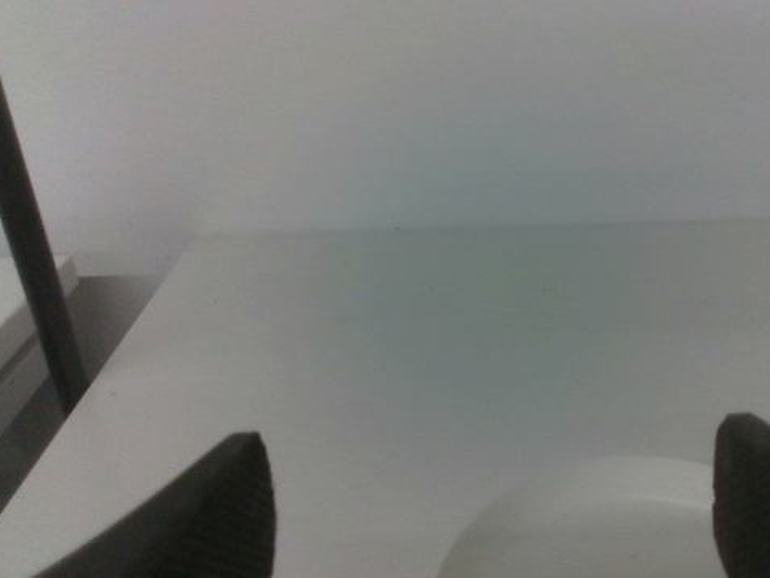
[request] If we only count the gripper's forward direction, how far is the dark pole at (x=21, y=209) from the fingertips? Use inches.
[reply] 12.1 in.
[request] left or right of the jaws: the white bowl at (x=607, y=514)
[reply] Right.
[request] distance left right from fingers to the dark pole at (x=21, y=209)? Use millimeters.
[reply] Left by 263 mm.
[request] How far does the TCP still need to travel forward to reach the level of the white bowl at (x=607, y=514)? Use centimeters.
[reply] 19.3 cm.
